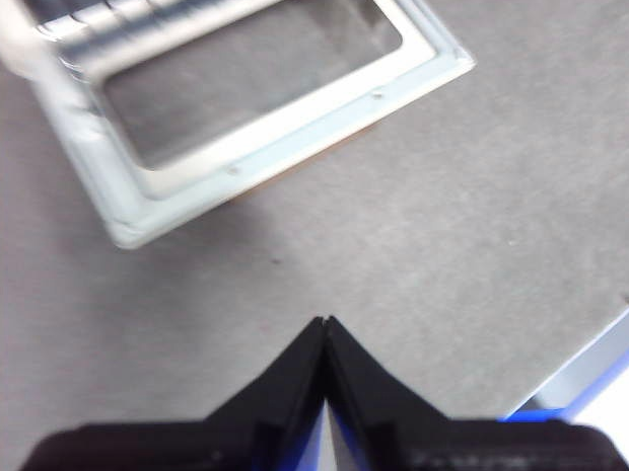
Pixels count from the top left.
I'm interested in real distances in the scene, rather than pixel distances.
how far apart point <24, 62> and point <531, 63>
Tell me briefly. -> The straight-line distance between point <24, 62> and point <531, 63> is 41.4 centimetres.
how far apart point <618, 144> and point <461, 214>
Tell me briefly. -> The straight-line distance between point <618, 144> and point <461, 214> is 16.6 centimetres.
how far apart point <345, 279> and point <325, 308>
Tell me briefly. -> The straight-line distance between point <345, 279> and point <325, 308> is 2.7 centimetres.
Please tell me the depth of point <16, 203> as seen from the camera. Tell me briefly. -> The scene depth at point <16, 203> is 33.8 centimetres.
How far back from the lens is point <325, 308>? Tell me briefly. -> From the lens, point <325, 308> is about 33.3 centimetres away.
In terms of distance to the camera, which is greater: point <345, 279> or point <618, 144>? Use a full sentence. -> Between point <618, 144> and point <345, 279>, the one that lies farther from the camera is point <618, 144>.
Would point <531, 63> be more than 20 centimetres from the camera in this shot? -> Yes
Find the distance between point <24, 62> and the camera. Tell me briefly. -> Point <24, 62> appears at a camera distance of 33.2 centimetres.
